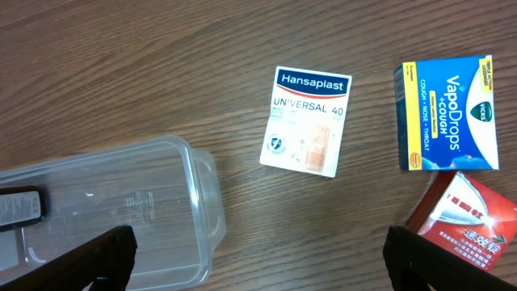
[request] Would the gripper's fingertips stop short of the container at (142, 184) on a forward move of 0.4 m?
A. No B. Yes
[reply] A.
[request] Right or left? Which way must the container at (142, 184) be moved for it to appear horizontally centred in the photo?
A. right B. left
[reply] A.
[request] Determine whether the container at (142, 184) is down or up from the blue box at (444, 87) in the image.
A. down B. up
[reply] A.
